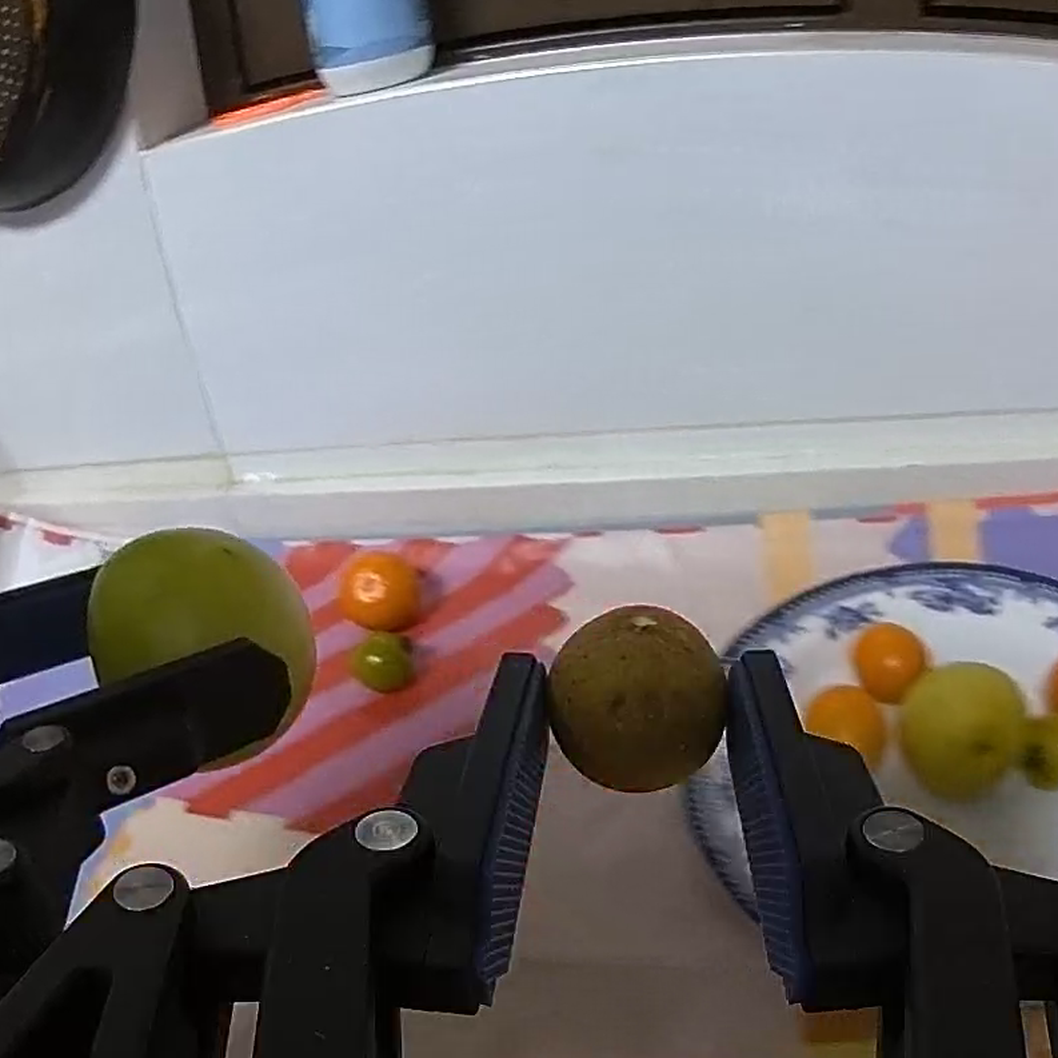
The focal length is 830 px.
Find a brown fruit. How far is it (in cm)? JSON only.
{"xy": [635, 682], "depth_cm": 10.9}
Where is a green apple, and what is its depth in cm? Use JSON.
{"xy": [961, 718], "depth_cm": 25.9}
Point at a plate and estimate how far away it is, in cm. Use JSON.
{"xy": [1006, 617], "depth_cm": 34.4}
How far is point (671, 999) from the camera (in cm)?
22.0
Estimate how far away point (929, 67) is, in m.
0.320
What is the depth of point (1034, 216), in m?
0.349
